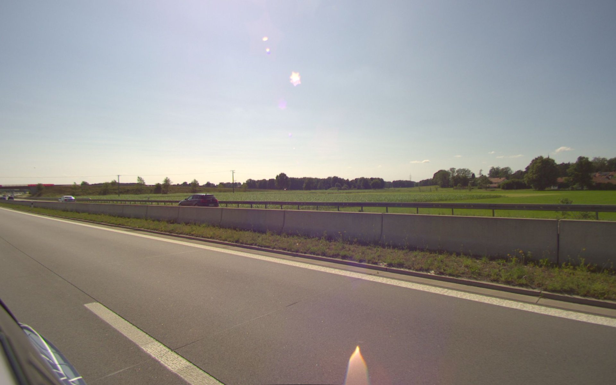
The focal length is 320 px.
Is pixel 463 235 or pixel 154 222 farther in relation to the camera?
pixel 154 222

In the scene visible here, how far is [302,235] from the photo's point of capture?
960 cm

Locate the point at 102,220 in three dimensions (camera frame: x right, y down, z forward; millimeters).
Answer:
(-11680, 1668, 18616)

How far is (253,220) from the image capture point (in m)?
11.3

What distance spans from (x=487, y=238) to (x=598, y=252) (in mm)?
1654

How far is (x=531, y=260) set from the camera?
19.2ft

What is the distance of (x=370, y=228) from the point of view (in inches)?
325

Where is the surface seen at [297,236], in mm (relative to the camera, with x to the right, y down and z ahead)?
(-180, 1300, 9574)

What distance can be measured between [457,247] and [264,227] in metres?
6.10

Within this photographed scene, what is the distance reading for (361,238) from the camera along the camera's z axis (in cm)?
823

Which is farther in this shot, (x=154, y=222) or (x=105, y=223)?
(x=105, y=223)

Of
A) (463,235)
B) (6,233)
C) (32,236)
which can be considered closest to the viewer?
(463,235)

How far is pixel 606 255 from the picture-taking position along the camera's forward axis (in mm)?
5266

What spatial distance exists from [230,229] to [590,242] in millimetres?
9802

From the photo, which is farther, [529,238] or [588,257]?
[529,238]

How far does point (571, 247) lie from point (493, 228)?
122 cm

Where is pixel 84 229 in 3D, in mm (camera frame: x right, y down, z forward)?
(-10321, 1738, 15123)

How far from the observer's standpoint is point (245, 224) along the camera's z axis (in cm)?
1154

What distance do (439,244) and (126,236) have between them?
10.9 m

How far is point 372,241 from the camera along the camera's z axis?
8.00 metres

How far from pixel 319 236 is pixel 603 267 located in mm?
5906

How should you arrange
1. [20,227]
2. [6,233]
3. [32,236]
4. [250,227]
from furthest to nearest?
[20,227], [6,233], [32,236], [250,227]

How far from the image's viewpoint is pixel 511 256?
6.06 metres
